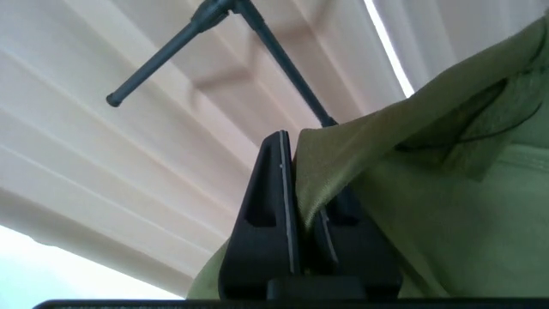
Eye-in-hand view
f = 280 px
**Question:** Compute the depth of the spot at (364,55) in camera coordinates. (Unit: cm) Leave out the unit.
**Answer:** 61.9

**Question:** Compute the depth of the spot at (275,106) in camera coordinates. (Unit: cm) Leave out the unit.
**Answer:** 72.4

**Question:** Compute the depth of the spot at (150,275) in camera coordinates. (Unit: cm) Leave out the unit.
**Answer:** 119.7

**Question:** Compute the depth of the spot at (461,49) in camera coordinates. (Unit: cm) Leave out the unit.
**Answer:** 61.0

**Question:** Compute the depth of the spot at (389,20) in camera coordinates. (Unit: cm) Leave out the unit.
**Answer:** 56.3

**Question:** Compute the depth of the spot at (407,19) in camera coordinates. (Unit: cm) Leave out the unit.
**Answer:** 56.3

